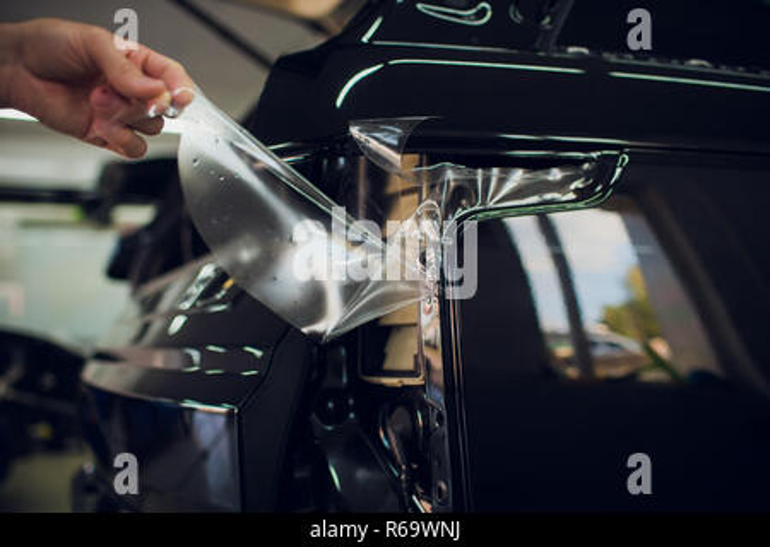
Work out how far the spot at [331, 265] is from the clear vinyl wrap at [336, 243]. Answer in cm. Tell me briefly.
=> roughly 3 centimeters
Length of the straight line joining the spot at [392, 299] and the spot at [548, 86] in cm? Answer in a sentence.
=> It's about 34 centimeters.
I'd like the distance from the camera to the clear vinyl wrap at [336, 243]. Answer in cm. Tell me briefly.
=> 98 centimeters, roughly.
